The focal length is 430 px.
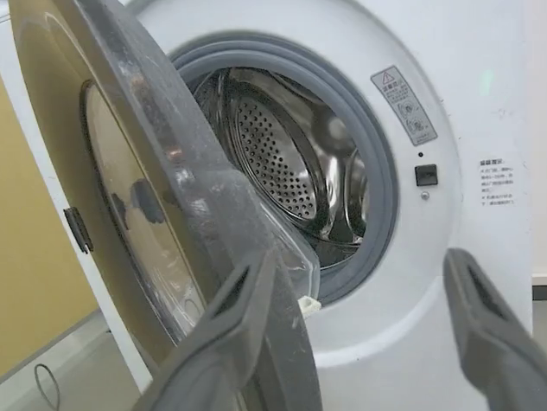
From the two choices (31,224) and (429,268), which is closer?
(429,268)

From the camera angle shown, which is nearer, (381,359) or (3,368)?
(381,359)

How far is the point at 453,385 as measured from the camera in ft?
1.56

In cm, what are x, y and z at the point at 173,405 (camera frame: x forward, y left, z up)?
(7.1, 1.6, -3.3)

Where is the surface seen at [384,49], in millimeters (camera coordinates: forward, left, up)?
(397, -105, 147)

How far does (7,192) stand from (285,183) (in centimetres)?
71.4

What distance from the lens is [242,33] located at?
1.498 feet

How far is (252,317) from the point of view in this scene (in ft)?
0.31

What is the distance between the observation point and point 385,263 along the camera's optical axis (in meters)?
0.48

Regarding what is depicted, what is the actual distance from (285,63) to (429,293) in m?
0.29

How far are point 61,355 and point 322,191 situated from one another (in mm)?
876

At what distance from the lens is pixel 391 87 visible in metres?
0.41

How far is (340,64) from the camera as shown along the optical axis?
422mm

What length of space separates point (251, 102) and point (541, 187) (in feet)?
2.07

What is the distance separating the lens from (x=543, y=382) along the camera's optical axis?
61mm

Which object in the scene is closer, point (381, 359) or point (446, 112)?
point (446, 112)

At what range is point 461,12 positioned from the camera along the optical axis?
344mm

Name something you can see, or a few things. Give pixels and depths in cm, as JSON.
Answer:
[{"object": "steel drum", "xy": [283, 155], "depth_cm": 91.8}]
